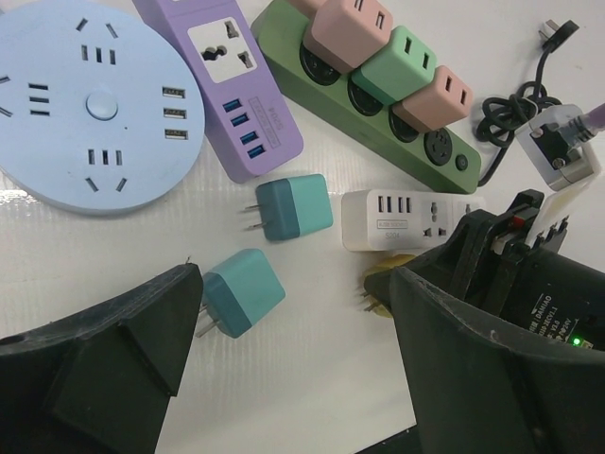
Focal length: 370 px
Ranking the objects by how close they appear to the image's bottom edge, closest first, does the white power strip seen at x=383, y=219 rank above the round blue socket hub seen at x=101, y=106? -> Yes.
Looking from the camera, where would a wedge on the round blue socket hub stop it from drifting sideways into the white power strip seen at x=383, y=219, right or left? -> Right.
Sliding a ruler held flat across the picture from its bottom edge upward, which of the white power strip seen at x=383, y=219 or the round blue socket hub does the ruler reach first? -> The white power strip.
Would tapping the green power strip seen at x=438, y=158 from the right move it closer to the middle of the image? -> Yes.
Interpolating halfway from the round blue socket hub toward the green power strip seen at x=438, y=158, is the new point to the right or left of where you started? -> Right.
